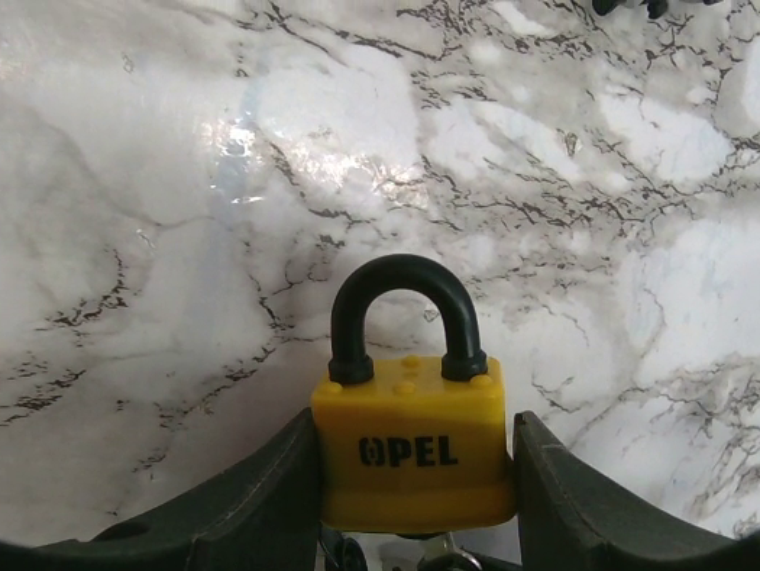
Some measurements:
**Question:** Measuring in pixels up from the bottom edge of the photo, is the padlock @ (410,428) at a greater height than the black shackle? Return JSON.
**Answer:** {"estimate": "no"}

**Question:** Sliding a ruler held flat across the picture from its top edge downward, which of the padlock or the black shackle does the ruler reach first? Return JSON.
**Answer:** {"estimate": "the black shackle"}

